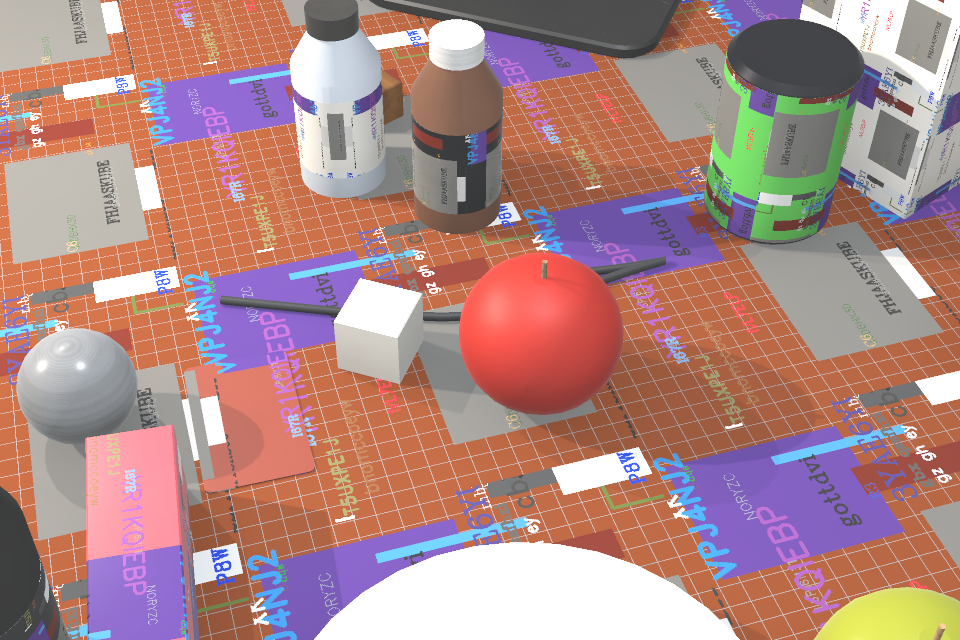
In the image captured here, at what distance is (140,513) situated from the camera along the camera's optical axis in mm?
578

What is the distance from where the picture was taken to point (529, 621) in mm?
584

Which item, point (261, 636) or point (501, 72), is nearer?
point (261, 636)

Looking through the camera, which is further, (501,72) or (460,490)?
(501,72)

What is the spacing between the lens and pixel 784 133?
0.721 meters

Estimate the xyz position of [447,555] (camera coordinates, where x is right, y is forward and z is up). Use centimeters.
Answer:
(-1.4, 59.0, -10.4)

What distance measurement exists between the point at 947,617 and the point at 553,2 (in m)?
0.570

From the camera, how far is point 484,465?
2.163ft

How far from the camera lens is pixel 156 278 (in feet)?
2.477

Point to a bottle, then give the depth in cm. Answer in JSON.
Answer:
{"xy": [338, 102], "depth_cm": 76.0}

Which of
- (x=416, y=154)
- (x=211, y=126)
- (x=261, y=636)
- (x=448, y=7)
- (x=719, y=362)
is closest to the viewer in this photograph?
(x=261, y=636)

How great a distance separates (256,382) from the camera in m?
0.697

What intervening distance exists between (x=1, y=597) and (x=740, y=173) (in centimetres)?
46.5

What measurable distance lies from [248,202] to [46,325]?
143 mm

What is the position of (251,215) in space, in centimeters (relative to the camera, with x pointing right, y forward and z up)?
(-13.5, 79.5, 6.2)

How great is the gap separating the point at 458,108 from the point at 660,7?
11.13 inches

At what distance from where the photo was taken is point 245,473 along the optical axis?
0.653 meters

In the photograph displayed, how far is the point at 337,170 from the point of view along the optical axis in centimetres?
79.3
